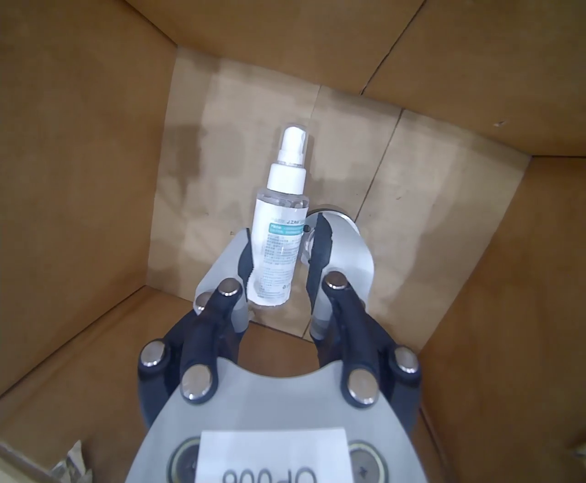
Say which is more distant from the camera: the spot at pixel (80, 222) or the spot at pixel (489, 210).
the spot at pixel (489, 210)
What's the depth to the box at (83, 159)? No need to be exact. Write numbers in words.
thirteen centimetres
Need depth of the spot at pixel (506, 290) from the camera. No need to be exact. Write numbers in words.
fourteen centimetres
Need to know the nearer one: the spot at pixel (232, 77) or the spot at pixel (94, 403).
the spot at pixel (94, 403)
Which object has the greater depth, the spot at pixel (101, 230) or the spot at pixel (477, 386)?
the spot at pixel (101, 230)
